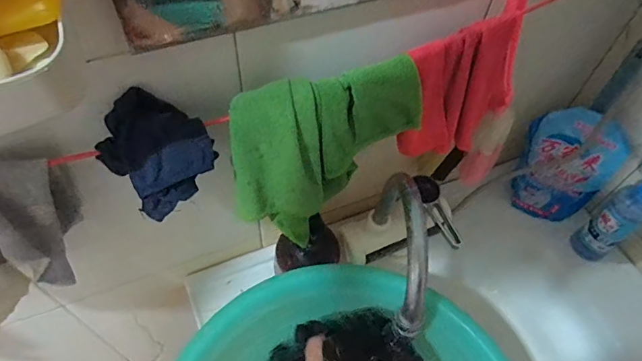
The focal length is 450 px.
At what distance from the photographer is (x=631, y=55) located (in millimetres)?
547

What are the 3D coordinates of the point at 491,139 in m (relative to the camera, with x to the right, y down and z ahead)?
(0.197, -0.047, 0.520)

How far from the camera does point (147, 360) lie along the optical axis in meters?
0.77

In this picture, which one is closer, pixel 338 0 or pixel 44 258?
pixel 44 258

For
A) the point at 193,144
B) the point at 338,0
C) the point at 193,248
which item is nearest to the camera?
the point at 193,144

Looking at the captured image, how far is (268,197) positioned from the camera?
1.315 feet

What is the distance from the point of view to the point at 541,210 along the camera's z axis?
68.0 cm

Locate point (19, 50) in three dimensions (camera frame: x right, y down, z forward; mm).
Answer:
(-152, -66, 227)

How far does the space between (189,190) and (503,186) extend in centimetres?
51.6

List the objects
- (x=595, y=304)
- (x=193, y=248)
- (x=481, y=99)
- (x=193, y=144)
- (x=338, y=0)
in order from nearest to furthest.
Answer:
(x=193, y=144)
(x=481, y=99)
(x=193, y=248)
(x=595, y=304)
(x=338, y=0)

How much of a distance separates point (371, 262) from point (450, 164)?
16.2 cm

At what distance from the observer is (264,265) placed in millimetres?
617

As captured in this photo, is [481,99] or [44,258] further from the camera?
[481,99]

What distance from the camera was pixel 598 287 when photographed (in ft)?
2.13

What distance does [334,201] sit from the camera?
596 mm

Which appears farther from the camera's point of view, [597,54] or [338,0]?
[338,0]

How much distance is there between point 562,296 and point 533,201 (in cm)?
14.5

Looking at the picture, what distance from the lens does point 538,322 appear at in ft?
2.19

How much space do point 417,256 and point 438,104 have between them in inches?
5.76

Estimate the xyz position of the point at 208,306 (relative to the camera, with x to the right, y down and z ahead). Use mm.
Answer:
(-147, 164, 585)

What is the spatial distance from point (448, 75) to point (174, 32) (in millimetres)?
233

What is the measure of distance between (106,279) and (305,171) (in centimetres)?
32.3

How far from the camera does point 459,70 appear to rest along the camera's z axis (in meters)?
0.40
